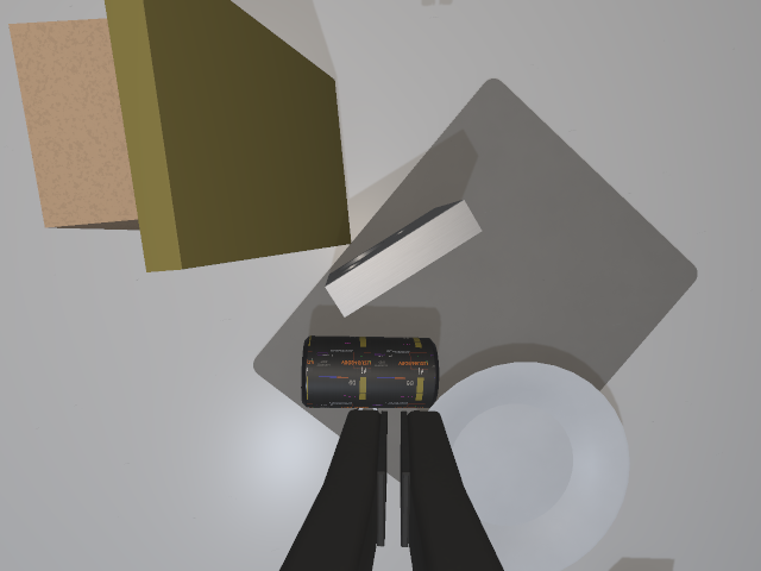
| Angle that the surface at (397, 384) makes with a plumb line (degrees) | 87° |
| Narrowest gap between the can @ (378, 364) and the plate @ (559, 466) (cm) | 0.8 cm |
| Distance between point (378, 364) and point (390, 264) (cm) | 10.2 cm |
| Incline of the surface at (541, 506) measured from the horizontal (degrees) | 0° |
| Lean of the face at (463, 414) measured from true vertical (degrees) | 70° |
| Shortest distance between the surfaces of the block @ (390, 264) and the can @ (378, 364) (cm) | 3.2 cm |
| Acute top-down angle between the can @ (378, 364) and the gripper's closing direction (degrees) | 2° |
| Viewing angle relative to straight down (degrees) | 8° |
